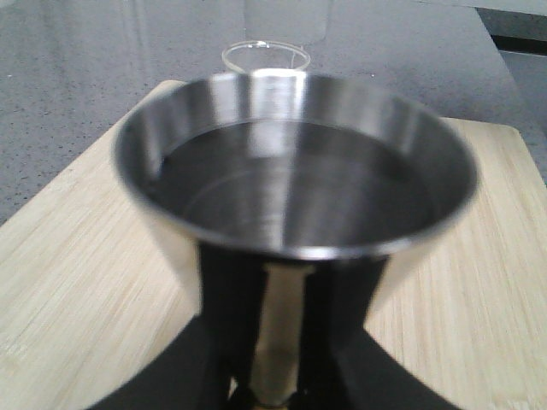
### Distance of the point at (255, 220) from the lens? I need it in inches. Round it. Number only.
4

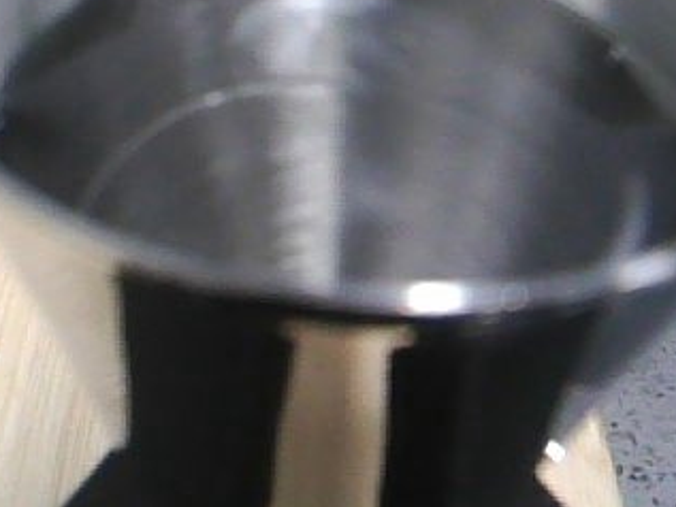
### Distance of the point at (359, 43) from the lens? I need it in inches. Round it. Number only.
4

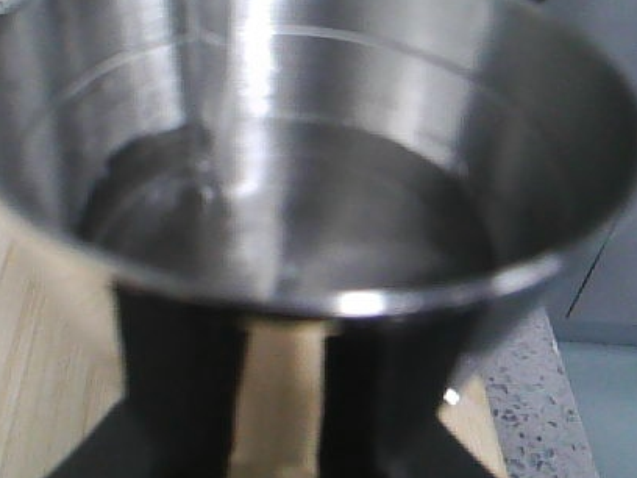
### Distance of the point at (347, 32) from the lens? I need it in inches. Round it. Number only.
5

